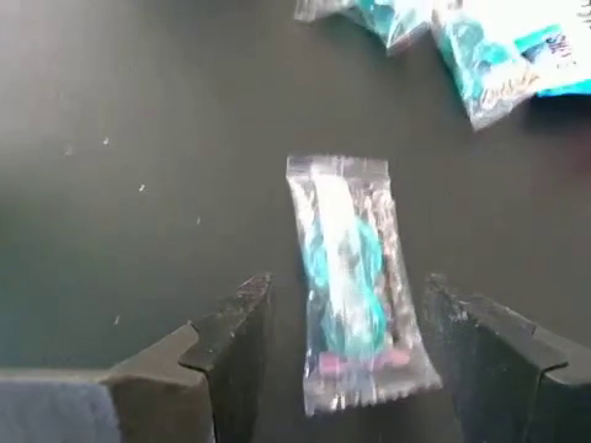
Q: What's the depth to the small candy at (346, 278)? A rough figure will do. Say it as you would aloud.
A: twelve centimetres
